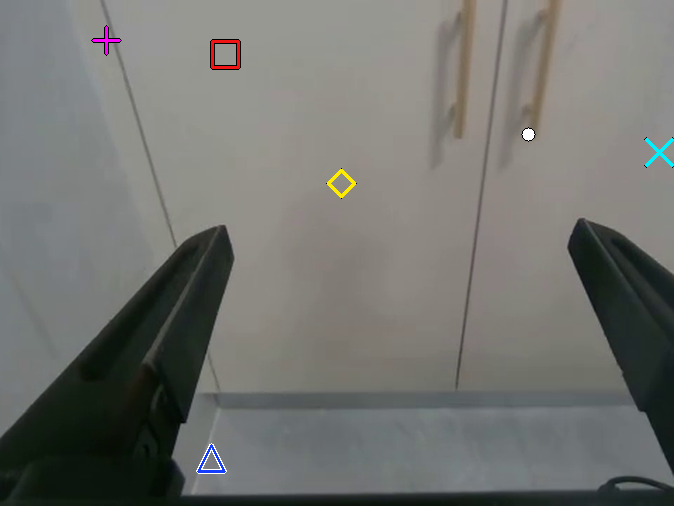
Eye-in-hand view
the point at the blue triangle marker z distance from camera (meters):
0.796
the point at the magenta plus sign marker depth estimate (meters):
0.493
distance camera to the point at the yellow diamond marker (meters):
0.568
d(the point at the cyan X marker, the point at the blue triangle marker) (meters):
0.825
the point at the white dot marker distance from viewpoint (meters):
0.496
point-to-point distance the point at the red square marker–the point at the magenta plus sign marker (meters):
0.125
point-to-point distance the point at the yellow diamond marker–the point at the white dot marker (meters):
0.226
